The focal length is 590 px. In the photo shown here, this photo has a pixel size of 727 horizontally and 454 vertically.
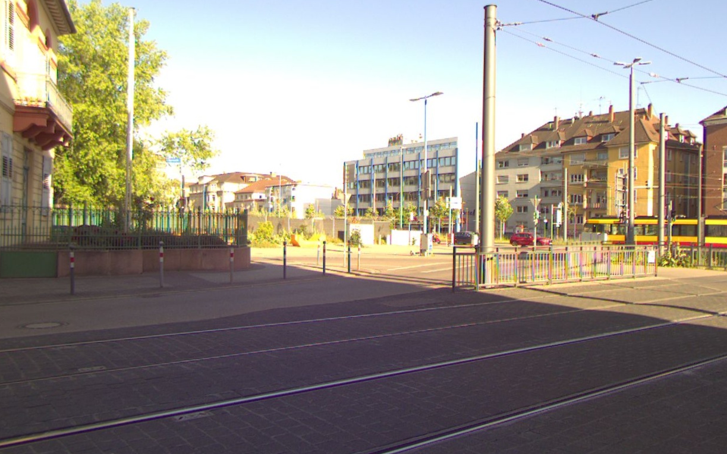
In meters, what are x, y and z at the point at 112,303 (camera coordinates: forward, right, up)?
(9.98, -4.44, -1.31)

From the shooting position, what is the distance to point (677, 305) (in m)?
11.0

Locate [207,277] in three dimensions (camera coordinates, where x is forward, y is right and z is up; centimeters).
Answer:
(1476, -403, -124)

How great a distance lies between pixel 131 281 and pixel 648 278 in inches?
533

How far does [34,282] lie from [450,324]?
9485 mm

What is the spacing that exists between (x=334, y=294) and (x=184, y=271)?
553cm

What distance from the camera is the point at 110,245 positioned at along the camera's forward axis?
15.1 m

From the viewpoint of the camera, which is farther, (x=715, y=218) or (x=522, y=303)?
(x=715, y=218)

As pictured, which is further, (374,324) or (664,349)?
(374,324)

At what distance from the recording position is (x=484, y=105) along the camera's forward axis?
14103 mm

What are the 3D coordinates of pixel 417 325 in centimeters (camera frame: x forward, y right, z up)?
(816, 73, -130)

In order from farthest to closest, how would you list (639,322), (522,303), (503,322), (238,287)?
1. (238,287)
2. (522,303)
3. (639,322)
4. (503,322)

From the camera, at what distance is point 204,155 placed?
59.3 meters

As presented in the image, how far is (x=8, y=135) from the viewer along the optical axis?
50.7 feet

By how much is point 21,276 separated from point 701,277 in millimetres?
17959

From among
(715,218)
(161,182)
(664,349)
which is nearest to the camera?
(664,349)

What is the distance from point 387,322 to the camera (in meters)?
8.36

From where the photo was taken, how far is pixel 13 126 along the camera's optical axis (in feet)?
51.7

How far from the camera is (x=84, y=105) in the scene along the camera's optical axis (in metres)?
48.0

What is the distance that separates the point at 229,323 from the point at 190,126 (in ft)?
175

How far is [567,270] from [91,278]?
13900 mm

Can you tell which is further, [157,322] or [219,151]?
[219,151]

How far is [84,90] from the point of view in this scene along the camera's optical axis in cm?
5065
